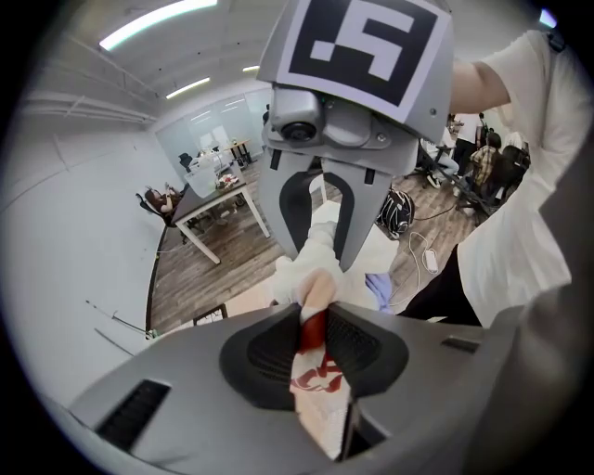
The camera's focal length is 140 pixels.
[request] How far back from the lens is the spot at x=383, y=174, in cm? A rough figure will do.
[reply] 9
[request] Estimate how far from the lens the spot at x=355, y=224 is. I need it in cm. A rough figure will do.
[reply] 11
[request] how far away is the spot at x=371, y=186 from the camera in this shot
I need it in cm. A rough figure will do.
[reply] 9
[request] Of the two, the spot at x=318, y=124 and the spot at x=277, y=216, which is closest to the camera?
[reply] spot at x=318, y=124
